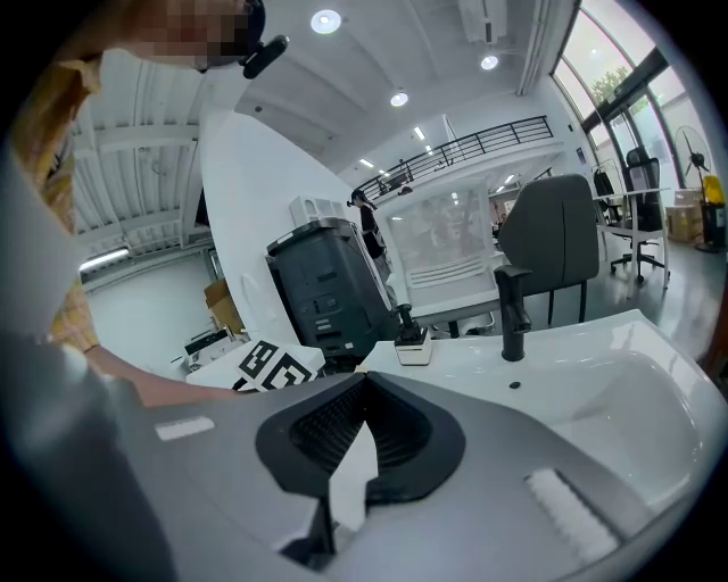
Camera distance of point (464,383), in inches? Answer in JSON. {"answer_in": 11}
In this image, is point (302,267) over 100 in away from the camera? Answer in JSON. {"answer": false}
Point (449,318) nearer to the lens than point (314,148)? Answer in JSON. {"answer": true}
From the camera, how far is point (291,172), in inches? Answer in JSON. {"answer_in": 94}
How far from the camera would you say point (350,334) is, in inches? Answer in JSON. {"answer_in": 40}
What's the distance from my viewpoint to point (228,308), in inches? Answer in JSON. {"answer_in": 64}
